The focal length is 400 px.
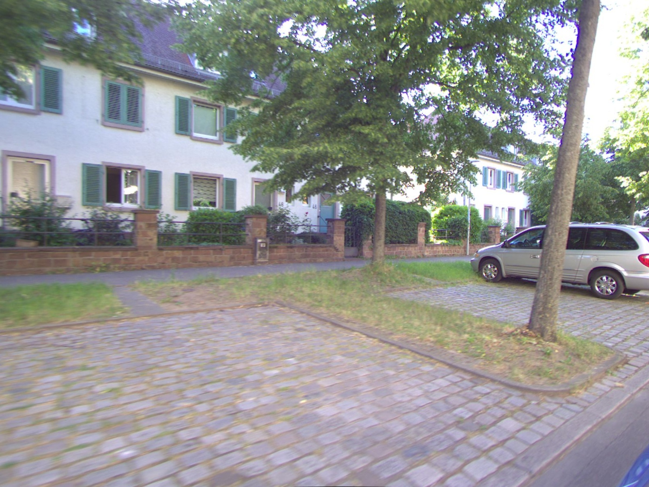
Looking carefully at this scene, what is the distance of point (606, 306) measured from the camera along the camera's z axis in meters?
8.06

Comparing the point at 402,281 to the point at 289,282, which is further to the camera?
the point at 402,281

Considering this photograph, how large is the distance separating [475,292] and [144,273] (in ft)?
26.2

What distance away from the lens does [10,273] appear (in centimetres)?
929

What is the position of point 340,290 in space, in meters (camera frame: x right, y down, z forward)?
(0.36, 0.97, 8.59)

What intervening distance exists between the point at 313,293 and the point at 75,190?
9.90 m

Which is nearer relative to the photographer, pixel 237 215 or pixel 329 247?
pixel 237 215

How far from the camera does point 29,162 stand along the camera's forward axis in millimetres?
12869

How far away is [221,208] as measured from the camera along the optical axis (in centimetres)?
1649

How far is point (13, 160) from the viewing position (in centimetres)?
1258

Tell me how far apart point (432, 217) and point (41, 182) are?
16.7 m

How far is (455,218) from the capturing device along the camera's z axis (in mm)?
20082

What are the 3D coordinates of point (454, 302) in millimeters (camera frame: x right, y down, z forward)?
(2507, 1085, 7621)

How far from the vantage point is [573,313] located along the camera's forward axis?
7.28 metres

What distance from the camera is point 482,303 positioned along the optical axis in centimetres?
803

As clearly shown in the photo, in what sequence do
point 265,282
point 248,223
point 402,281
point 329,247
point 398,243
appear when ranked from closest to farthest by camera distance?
point 265,282 → point 402,281 → point 248,223 → point 329,247 → point 398,243

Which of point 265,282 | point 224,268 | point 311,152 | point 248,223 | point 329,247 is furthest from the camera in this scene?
point 329,247

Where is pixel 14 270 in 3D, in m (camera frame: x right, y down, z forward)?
(-6.91, 0.56, 9.34)

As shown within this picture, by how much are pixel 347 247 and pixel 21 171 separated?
427 inches

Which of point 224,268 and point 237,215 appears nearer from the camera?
point 224,268

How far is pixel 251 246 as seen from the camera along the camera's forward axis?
42.4 feet

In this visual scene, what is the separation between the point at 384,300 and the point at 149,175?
10.8 m

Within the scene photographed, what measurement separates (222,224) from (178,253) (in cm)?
194
